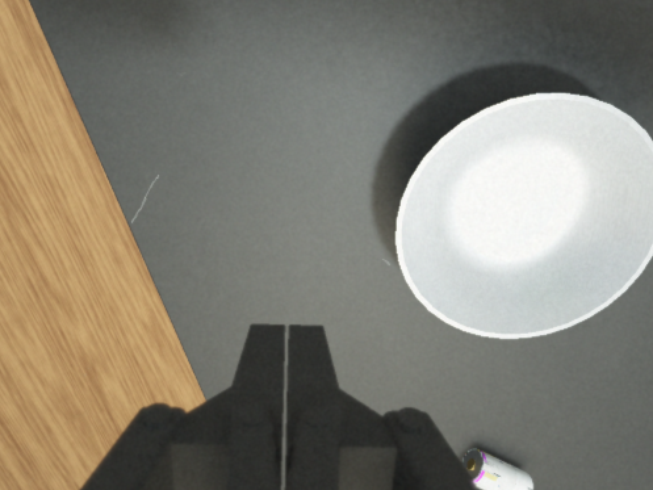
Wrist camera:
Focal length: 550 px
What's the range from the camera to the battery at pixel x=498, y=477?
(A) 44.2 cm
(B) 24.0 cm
A
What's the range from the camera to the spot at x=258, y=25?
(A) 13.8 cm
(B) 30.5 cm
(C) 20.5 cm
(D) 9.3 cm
B
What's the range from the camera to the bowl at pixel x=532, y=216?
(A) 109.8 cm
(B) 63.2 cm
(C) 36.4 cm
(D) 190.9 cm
C
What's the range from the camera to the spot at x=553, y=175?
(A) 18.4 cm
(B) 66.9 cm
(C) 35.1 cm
C
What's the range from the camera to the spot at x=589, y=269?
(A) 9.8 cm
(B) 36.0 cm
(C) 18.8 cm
B
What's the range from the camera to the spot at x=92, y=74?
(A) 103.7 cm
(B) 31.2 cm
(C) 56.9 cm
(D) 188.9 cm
B
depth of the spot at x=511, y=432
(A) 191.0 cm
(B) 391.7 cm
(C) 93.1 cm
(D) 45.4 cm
D
